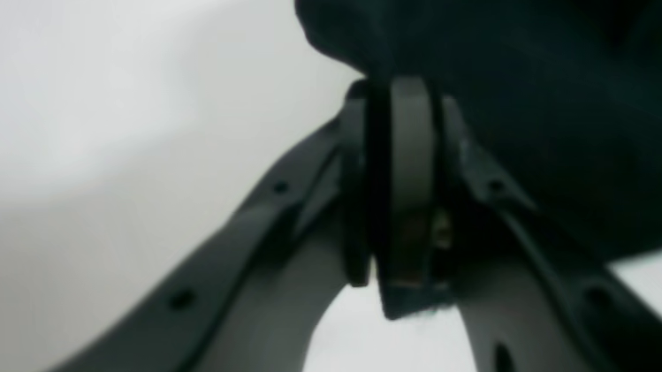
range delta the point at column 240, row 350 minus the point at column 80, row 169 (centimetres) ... -17.8
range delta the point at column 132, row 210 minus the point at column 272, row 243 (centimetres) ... 16.1
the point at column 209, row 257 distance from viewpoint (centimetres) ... 7.3
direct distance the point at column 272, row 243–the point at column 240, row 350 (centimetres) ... 1.5
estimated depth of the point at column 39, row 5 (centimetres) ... 24.3
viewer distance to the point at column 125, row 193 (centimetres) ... 23.8
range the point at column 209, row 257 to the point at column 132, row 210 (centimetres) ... 18.0
